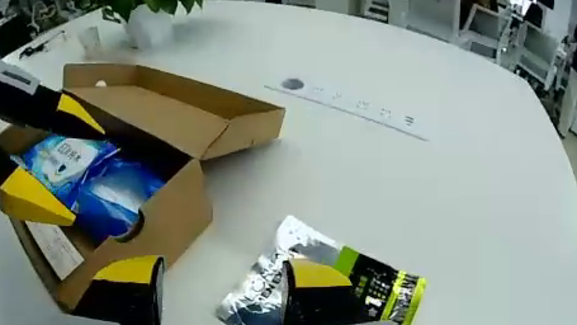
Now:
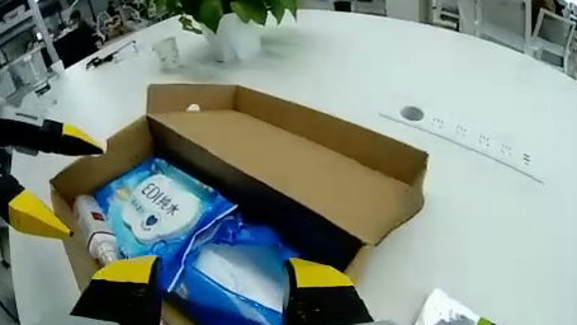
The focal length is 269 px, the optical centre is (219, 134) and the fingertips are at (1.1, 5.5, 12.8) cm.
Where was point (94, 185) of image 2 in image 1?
[21, 148]
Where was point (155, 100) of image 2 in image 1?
[69, 77]
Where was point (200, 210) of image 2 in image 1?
[96, 155]
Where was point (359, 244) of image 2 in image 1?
[189, 158]
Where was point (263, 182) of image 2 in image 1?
[143, 130]
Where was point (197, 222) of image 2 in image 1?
[91, 162]
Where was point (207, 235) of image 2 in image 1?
[99, 171]
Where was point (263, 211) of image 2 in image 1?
[139, 151]
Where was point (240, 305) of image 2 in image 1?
[110, 208]
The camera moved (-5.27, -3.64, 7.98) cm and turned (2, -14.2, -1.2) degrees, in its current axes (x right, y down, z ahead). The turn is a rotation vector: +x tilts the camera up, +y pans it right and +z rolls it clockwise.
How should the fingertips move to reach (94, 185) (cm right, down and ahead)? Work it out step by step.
Same point in image 1: (21, 148)
Lens distortion: too large to triangulate
Depth ≈ 30.8 cm
Right of the camera ≈ -15.8 cm
Down from the camera ≈ 6.5 cm
From the fingertips = (right, down, depth) − fingertips = (-15.8, 6.5, 30.8) − (1.1, 5.5, 12.8) = (-16.9, 1.0, 18.0) cm
Would the fingertips close on that exact spot? no
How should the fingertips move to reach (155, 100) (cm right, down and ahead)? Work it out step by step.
Same point in image 1: (69, 77)
Lens distortion: too large to triangulate
Depth ≈ 34.0 cm
Right of the camera ≈ -8.4 cm
Down from the camera ≈ -4.4 cm
From the fingertips = (right, down, depth) − fingertips = (-8.4, -4.4, 34.0) − (1.1, 5.5, 12.8) = (-9.5, -9.9, 21.2) cm
Would the fingertips close on that exact spot? no
